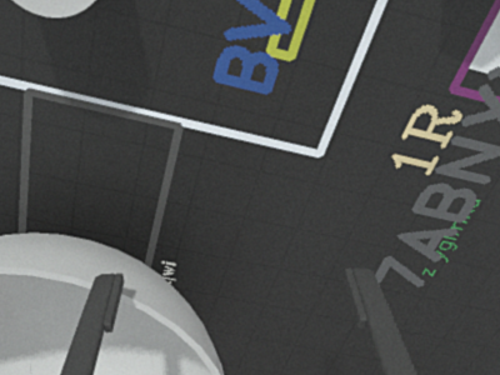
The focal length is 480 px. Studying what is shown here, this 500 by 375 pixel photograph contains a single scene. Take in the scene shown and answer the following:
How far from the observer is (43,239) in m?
0.181

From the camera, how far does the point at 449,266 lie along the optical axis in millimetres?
248

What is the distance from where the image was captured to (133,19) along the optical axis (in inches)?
6.94

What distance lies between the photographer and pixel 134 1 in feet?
0.568

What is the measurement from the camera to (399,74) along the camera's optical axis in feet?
0.635

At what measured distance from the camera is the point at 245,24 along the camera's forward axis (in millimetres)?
180

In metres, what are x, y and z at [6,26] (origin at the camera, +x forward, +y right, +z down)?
(0.175, -0.091, -0.060)

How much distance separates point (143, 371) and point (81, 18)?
18.6 centimetres

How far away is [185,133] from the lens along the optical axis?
20.2 centimetres

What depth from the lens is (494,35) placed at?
0.187 meters

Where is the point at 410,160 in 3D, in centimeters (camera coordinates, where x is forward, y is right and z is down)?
(21.5, 6.9, -1.2)

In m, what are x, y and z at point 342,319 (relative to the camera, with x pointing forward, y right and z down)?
(0.265, 0.050, 0.071)

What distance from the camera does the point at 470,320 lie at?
0.884 feet
